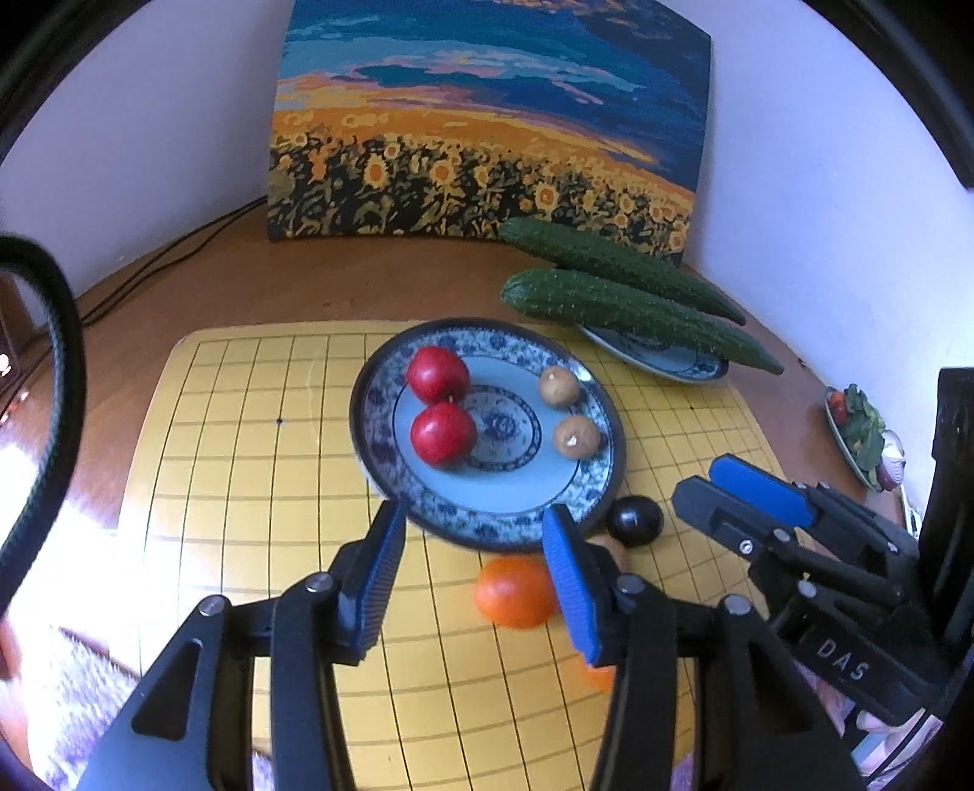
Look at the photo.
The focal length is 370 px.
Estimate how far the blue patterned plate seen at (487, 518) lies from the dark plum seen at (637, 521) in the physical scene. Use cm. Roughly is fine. 7 cm.
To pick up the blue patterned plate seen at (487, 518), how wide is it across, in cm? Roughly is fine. 15 cm.
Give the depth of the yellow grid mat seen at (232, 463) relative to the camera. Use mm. 159 mm.
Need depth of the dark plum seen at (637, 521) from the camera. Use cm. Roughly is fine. 16 cm.
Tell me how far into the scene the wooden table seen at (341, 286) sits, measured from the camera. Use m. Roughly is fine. 0.27 m.
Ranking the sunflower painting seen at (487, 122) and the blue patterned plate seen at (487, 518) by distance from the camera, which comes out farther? The sunflower painting.
